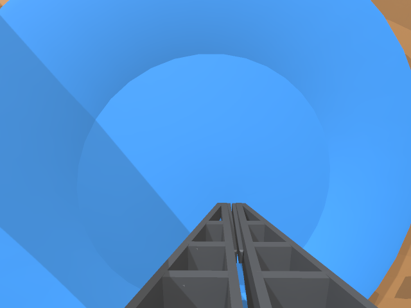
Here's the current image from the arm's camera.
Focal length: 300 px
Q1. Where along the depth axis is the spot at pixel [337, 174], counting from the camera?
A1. Somewhere near 15.6 centimeters.

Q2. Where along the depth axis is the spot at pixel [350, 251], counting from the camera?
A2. Somewhere near 16.1 centimeters.

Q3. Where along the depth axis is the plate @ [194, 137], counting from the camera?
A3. Somewhere near 13.8 centimeters.

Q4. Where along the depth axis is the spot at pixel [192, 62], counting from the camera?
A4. Somewhere near 13.1 centimeters.

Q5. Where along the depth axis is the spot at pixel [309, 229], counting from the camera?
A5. Somewhere near 16.1 centimeters.

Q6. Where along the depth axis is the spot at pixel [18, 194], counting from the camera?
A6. Somewhere near 12.2 centimeters.

